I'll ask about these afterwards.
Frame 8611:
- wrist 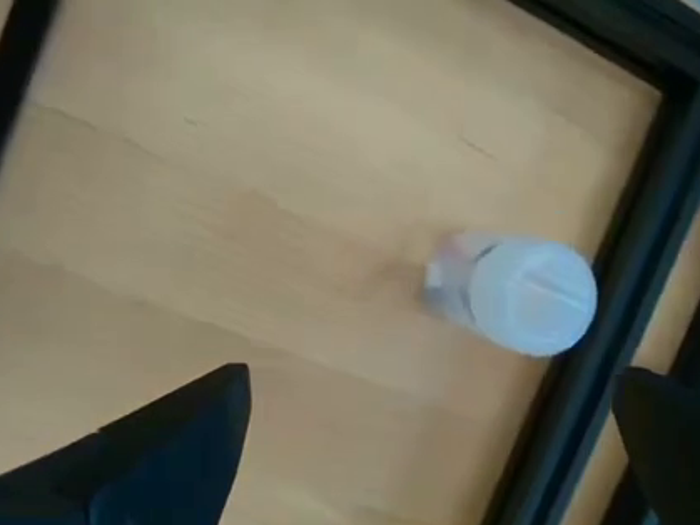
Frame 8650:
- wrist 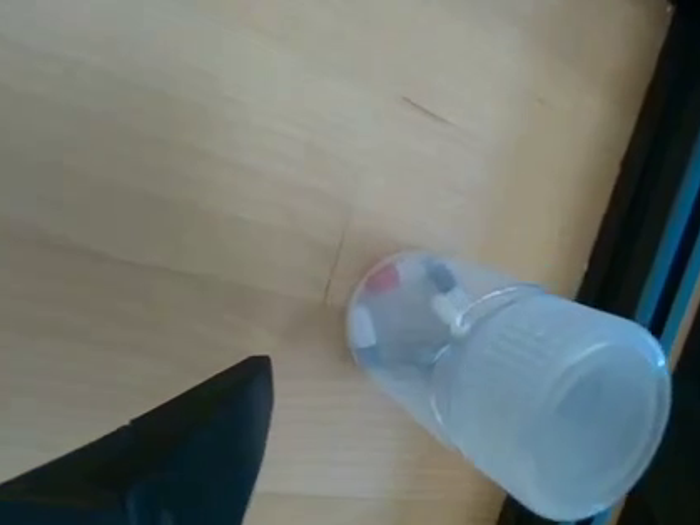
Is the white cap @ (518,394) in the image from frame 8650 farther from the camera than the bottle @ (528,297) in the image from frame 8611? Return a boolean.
False

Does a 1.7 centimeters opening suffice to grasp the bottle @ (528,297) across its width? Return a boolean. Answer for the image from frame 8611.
False

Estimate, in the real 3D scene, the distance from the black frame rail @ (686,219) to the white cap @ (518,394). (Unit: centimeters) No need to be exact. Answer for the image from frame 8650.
Roughly 9 centimeters

